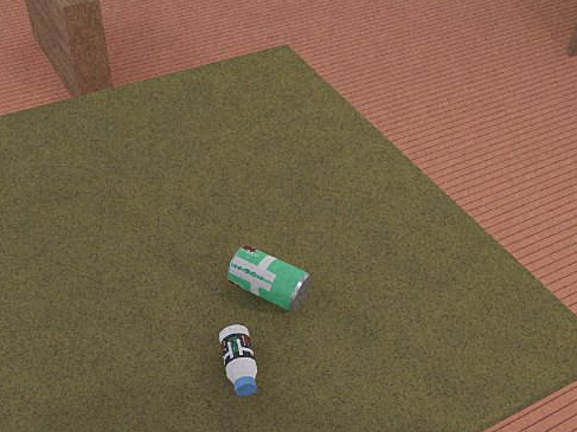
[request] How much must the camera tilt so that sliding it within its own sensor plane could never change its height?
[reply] about 47 degrees
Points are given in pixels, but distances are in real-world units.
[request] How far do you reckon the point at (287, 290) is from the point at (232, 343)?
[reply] about 12.3 centimetres
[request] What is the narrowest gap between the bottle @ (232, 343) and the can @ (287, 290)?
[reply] about 6.9 centimetres
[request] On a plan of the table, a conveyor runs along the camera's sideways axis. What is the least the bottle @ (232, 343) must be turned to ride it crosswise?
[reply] about 16 degrees
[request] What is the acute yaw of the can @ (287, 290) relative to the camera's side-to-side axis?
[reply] about 30 degrees
